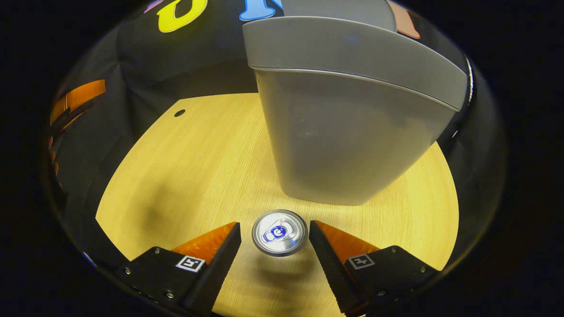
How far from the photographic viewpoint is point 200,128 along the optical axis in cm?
41.8

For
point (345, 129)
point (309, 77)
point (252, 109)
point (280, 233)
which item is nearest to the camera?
point (309, 77)

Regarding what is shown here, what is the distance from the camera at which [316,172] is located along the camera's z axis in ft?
0.562

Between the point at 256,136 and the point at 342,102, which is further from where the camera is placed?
the point at 256,136

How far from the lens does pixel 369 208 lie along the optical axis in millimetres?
233

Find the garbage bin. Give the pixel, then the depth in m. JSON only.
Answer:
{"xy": [348, 141], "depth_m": 0.119}

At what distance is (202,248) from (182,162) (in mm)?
330

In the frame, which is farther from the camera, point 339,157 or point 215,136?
point 215,136

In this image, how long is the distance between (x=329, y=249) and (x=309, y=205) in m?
0.164

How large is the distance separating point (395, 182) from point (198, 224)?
412 mm

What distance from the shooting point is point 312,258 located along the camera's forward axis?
191mm

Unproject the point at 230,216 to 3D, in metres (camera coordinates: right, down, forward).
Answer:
(-0.092, 0.119, 0.250)

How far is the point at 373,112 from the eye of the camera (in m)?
0.088

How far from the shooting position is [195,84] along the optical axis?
1.613ft

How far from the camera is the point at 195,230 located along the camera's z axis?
0.753 feet

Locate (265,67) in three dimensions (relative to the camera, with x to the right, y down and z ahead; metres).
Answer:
(-0.009, -0.066, 0.082)

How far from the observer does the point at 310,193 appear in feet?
0.742

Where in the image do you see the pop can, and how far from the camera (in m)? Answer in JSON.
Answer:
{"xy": [279, 232], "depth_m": 0.130}

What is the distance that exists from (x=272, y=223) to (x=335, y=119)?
0.390 ft
